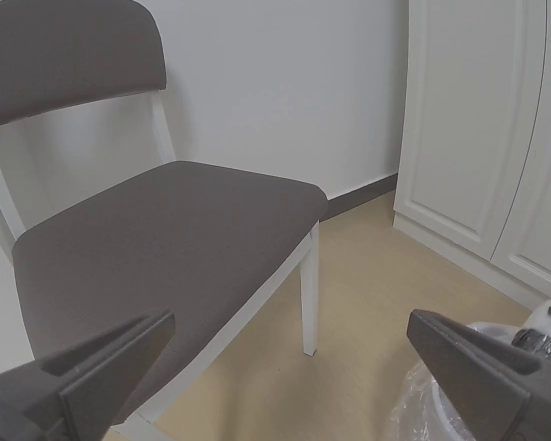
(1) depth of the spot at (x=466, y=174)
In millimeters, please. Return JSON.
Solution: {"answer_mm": 622}
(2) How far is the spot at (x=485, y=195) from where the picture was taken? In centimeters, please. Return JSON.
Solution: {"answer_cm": 58.9}
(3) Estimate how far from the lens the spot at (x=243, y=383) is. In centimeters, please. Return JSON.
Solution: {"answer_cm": 54.6}
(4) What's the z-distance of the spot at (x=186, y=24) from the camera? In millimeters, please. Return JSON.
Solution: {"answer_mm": 513}
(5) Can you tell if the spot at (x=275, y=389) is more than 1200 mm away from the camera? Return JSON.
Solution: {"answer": false}
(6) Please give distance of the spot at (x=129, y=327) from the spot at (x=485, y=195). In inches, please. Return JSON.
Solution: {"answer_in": 32.3}
